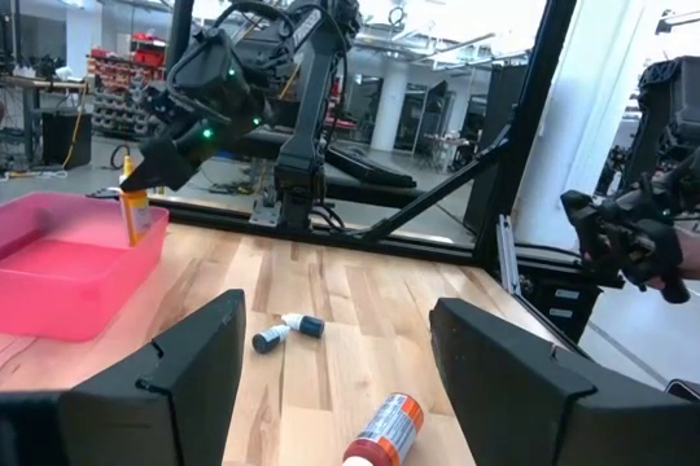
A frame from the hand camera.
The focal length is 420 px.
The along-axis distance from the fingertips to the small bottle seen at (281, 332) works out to 28.0 cm.
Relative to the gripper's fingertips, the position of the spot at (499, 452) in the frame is lower.
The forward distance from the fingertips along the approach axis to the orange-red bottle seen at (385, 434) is 12.5 cm.
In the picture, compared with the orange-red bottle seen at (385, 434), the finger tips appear higher.
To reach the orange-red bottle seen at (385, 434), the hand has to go right.
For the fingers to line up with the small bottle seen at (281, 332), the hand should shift 3.4 cm left.
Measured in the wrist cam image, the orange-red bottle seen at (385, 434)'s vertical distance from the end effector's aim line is 16.8 cm down.
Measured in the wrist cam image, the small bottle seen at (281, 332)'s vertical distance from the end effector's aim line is 18.7 cm down.
